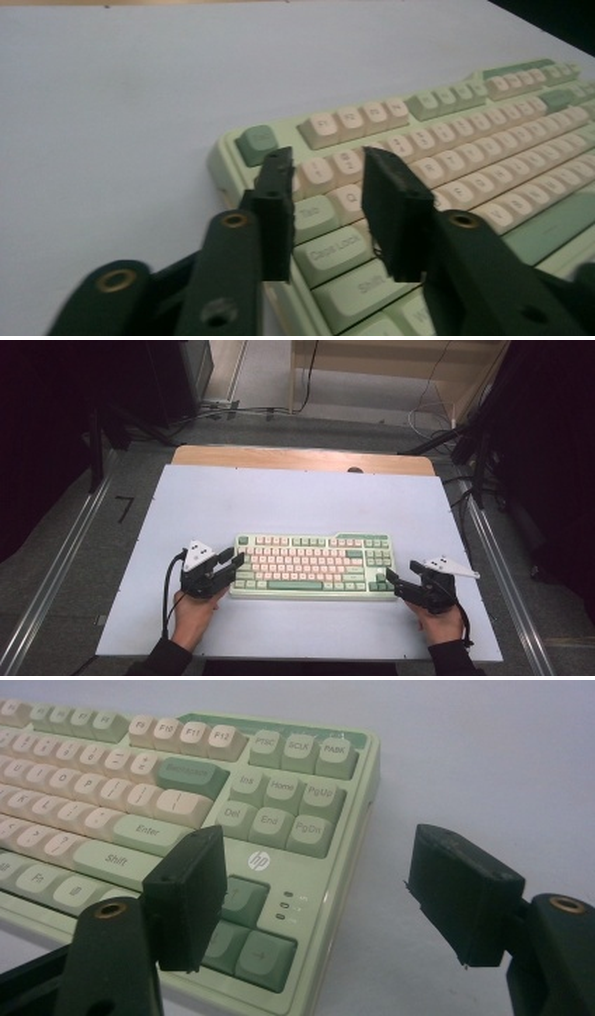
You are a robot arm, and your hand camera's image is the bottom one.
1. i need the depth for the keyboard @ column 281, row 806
Approx. 5.7 inches
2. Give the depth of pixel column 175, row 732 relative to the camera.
Approx. 6.9 inches
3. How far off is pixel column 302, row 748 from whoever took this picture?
Approx. 6.1 inches
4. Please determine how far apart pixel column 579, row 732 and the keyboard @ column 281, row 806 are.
Approx. 7.9 inches
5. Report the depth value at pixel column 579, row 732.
Approx. 7.6 inches
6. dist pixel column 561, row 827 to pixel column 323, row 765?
Approx. 5.1 inches
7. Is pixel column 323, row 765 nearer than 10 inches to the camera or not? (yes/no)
Yes
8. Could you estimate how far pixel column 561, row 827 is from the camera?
Approx. 6.2 inches
